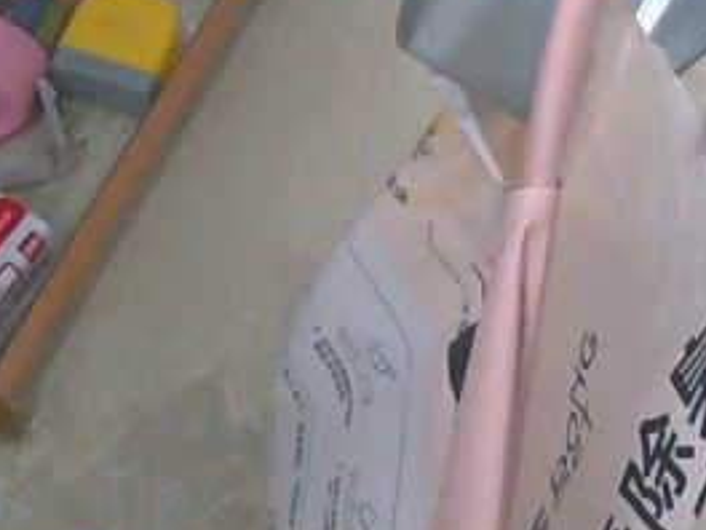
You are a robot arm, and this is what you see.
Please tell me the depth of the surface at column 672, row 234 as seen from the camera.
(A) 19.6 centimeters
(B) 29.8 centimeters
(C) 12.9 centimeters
A
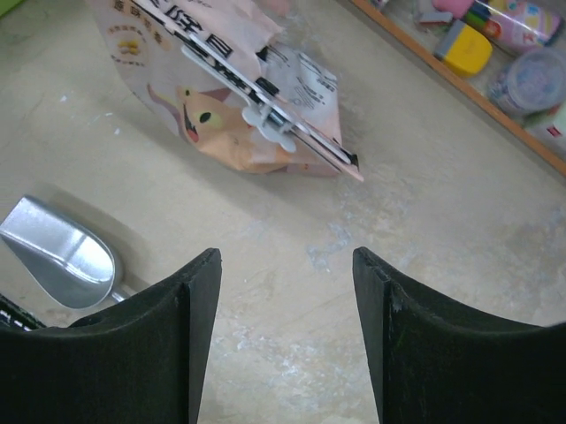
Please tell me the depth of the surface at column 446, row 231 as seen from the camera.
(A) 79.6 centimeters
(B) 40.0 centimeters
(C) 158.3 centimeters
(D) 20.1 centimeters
B
